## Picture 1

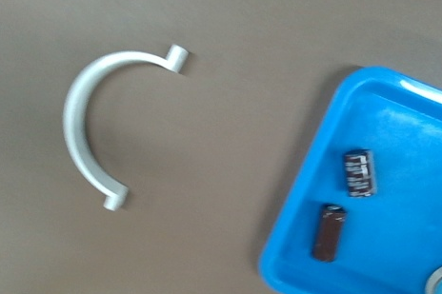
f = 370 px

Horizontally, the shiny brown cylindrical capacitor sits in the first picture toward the right.
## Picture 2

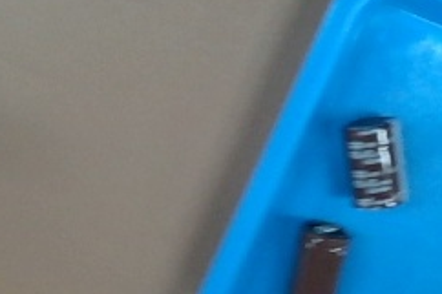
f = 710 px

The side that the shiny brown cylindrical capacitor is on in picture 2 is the right.
